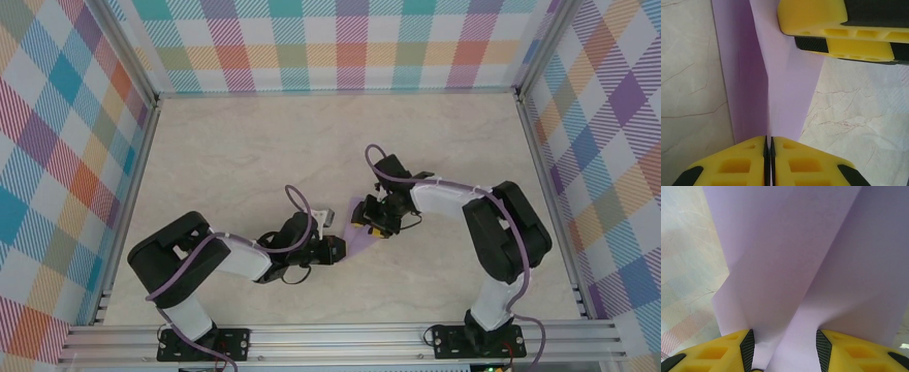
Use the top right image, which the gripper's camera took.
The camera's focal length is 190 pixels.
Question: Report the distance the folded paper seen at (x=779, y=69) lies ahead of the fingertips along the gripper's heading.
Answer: Estimated 1.7 in.

